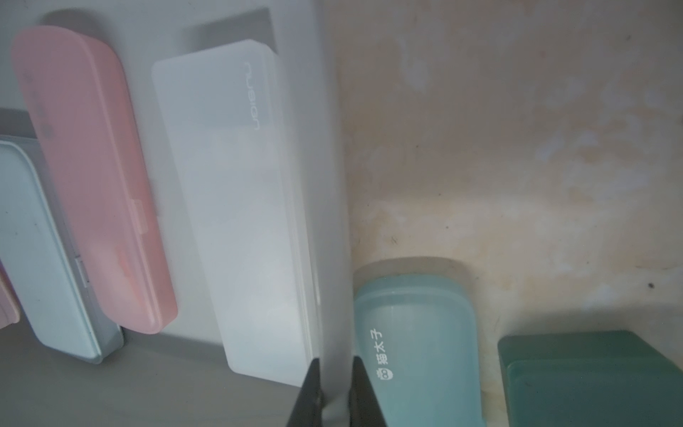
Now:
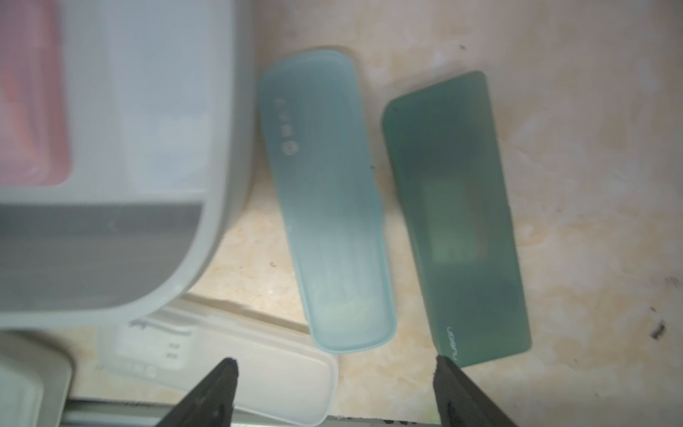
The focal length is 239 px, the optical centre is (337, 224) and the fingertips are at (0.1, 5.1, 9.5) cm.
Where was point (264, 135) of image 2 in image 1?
[359, 354]
